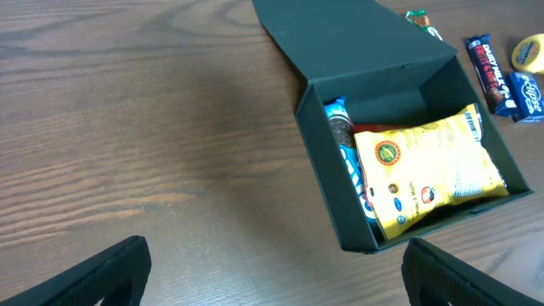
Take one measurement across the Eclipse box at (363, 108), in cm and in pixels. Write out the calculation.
True span ≈ 21.2 cm
Edge pixels: (300, 131), (464, 72)
Span in pixels = √((464 − 300)² + (131 − 72)²) = 174 px
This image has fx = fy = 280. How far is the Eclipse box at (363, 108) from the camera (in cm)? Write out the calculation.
Depth = focal length × true span / span in pixels = 280 × 21.2 / 174 = 34.1 cm
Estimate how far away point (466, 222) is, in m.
0.358
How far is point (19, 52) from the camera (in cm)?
34.6
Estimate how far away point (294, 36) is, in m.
0.369
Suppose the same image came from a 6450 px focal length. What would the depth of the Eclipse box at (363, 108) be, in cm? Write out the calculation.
Depth = focal length × true span / span in pixels = 6450 × 21.2 / 174 = 785.9 cm
